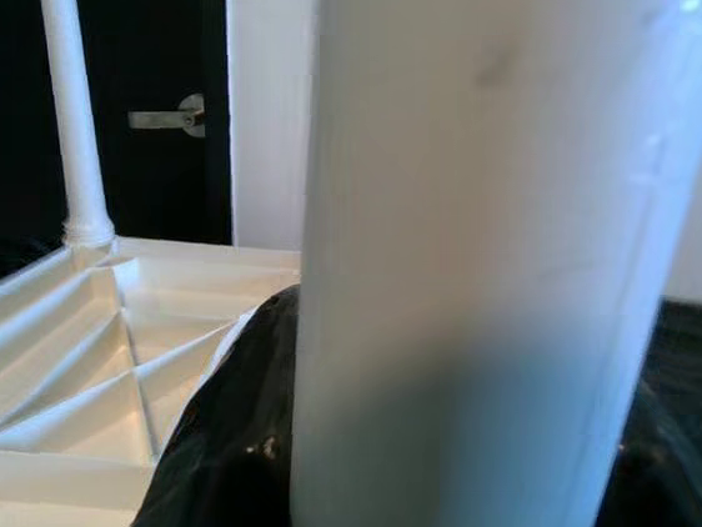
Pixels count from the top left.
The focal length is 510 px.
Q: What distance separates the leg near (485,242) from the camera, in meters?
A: It's 0.053 m away.
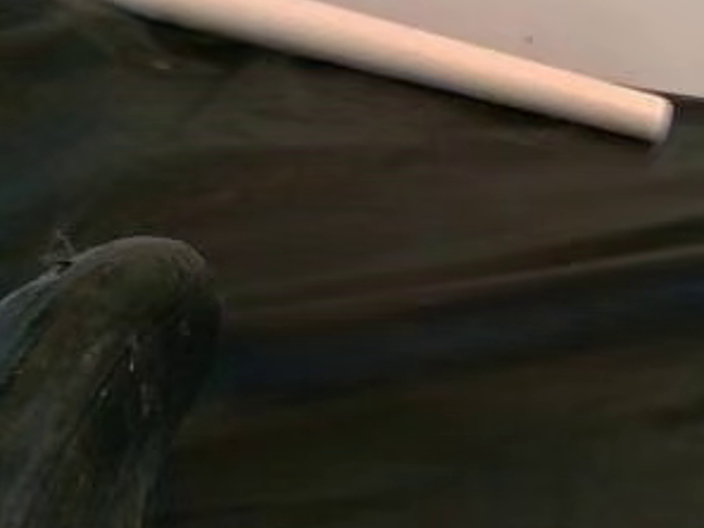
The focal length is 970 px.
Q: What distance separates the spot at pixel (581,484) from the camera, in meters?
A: It's 0.258 m away.
